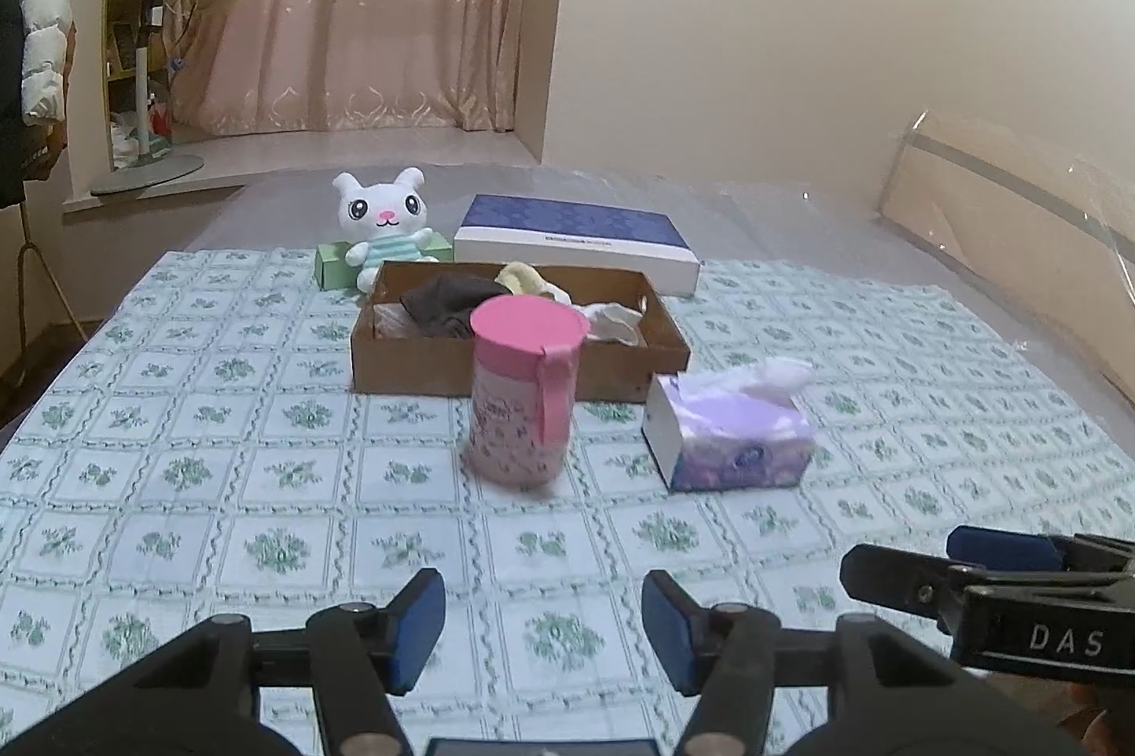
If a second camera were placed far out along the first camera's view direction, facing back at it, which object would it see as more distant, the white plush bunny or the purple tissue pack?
The purple tissue pack
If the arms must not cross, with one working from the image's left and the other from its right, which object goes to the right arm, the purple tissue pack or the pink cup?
The purple tissue pack
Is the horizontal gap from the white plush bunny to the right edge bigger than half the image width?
Yes
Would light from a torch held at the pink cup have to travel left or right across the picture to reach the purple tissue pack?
Right
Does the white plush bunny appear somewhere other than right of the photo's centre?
Yes
